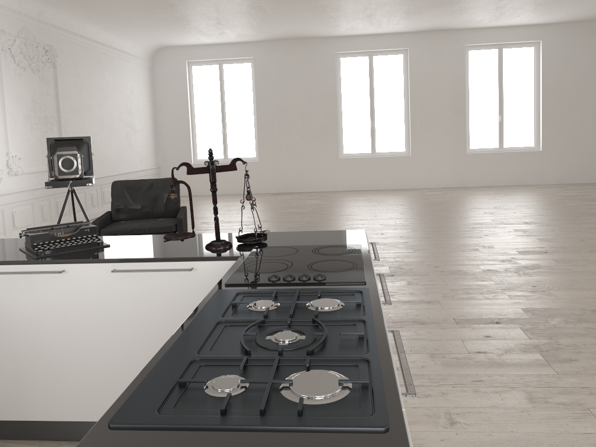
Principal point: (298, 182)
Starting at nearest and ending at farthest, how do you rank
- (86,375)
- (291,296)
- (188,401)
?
(188,401), (291,296), (86,375)

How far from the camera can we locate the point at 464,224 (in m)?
7.69

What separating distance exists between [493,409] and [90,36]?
9.73m

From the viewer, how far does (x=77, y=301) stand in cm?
240

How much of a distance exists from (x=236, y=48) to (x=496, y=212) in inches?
298

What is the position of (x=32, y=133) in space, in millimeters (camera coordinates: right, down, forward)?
(-4154, -762, 8045)

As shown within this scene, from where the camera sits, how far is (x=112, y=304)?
7.81ft

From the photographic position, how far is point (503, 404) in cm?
264

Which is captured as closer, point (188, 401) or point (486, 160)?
point (188, 401)

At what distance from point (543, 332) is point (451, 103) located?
976 centimetres

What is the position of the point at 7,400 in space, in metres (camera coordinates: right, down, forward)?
(-1.40, 1.05, 2.47)

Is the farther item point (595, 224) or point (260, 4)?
point (260, 4)

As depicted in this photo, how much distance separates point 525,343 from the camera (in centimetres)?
336

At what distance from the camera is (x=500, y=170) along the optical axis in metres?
12.6

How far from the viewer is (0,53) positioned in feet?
24.0

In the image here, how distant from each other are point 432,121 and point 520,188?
2.58 meters

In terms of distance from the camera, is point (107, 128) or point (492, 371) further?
point (107, 128)

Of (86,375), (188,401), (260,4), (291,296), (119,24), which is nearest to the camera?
(188,401)

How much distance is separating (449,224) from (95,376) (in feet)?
20.3

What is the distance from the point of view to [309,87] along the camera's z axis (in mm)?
12872

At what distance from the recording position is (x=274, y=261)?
7.08 feet

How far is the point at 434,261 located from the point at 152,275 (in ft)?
12.8

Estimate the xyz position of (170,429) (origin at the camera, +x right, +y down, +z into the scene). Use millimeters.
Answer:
(-233, 450, 939)
